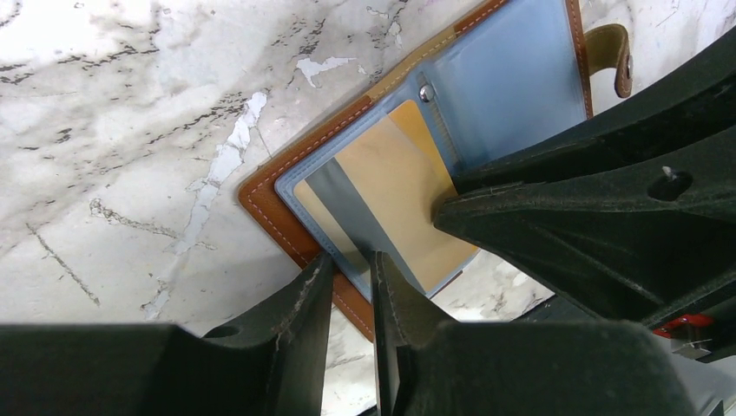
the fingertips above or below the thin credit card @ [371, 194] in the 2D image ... below
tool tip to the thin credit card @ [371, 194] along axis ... 1.9cm
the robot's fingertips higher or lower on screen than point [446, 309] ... higher
